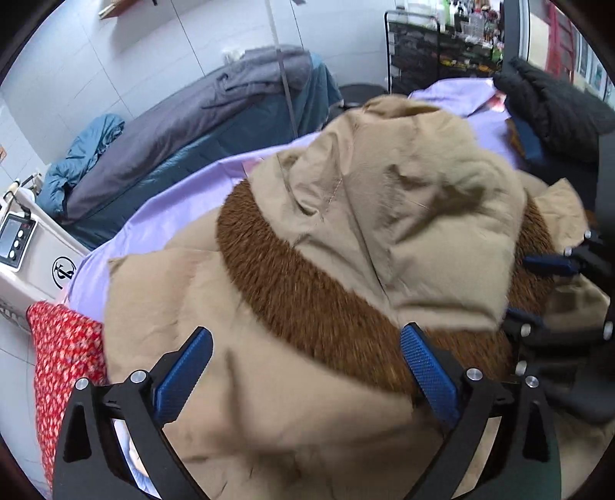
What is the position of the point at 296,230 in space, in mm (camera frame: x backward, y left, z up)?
(-161, 7, 18)

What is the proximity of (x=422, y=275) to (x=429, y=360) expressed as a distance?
0.059m

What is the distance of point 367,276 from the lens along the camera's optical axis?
0.145 m

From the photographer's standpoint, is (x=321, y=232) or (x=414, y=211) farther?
(x=321, y=232)

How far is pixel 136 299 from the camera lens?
16.6cm

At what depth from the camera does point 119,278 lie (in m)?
0.187

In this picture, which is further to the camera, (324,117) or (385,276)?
(324,117)

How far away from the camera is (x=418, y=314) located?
0.417ft

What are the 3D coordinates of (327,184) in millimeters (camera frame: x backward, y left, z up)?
(-161, -15, 52)

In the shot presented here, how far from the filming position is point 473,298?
10.7 cm

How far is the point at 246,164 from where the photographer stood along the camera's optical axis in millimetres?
350

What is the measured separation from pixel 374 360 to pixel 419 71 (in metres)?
1.191

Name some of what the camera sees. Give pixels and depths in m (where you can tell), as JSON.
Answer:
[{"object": "red flowered cushion", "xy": [62, 354]}, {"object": "display", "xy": [23, 246]}, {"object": "lilac sheet", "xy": [173, 200], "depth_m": 0.362}, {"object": "black shelf rack", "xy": [434, 50]}, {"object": "beige padded coat", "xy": [423, 215], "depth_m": 0.126}, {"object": "black garment", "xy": [554, 104]}]

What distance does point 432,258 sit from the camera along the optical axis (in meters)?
0.122

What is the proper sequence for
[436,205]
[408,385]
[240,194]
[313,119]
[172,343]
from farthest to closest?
[313,119]
[240,194]
[172,343]
[436,205]
[408,385]

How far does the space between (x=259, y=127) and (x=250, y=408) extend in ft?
2.599

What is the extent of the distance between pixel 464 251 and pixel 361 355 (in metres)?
0.083

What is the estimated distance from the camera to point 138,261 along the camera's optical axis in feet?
0.634
